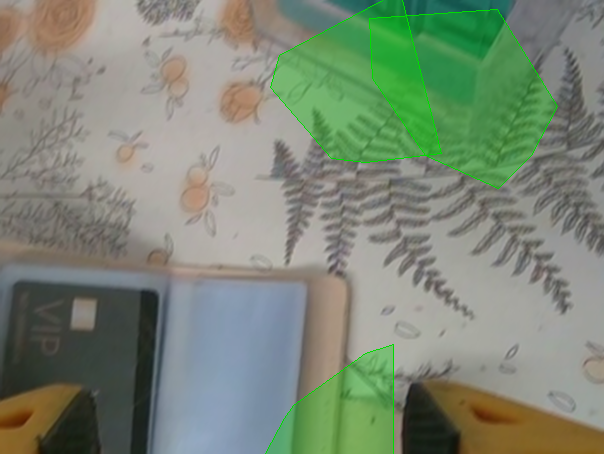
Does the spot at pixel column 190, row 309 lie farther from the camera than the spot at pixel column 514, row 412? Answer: Yes
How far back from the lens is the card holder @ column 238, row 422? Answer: About 0.251 m
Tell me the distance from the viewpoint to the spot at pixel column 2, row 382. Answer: About 0.265 m
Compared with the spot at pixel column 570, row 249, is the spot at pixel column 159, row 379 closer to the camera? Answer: No
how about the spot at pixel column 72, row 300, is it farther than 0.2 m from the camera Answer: Yes
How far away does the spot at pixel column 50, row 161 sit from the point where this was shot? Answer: About 0.306 m
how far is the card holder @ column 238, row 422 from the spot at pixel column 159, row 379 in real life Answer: About 0.037 m
